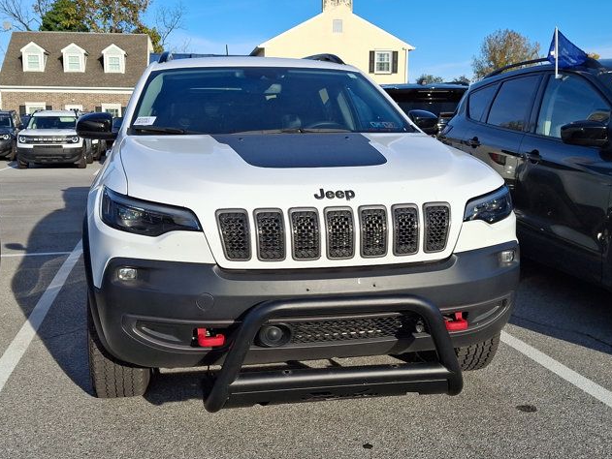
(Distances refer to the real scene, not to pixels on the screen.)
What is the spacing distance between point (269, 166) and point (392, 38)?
44.0 m

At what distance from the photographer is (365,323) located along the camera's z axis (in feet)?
9.40

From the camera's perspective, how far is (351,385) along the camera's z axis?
2.78 meters

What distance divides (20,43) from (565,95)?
4732cm

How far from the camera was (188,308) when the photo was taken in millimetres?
2693

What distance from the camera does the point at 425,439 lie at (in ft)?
10.2

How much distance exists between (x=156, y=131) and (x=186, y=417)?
1647mm

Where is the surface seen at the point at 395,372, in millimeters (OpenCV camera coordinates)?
(371, 595, 2802)

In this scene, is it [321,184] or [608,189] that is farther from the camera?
[608,189]

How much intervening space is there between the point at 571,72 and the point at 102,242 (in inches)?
150

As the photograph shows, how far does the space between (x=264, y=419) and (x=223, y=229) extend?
109 cm

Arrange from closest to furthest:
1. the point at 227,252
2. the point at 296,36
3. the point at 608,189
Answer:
1. the point at 227,252
2. the point at 608,189
3. the point at 296,36

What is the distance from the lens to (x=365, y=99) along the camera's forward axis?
4.58m

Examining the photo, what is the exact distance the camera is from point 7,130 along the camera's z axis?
2226 cm

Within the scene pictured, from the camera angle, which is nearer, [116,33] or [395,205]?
[395,205]

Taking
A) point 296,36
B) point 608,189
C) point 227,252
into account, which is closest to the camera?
point 227,252

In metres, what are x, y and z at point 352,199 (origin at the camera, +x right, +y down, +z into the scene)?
(0.20, -0.12, 2.84)

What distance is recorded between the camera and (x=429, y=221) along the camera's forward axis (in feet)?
9.56

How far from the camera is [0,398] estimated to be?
354 centimetres

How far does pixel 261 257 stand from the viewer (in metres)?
2.77

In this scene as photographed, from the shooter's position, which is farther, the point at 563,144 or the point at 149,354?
the point at 563,144

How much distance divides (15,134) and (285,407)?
21813mm

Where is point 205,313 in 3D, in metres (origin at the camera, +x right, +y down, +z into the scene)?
(-0.40, 0.34, 2.70)
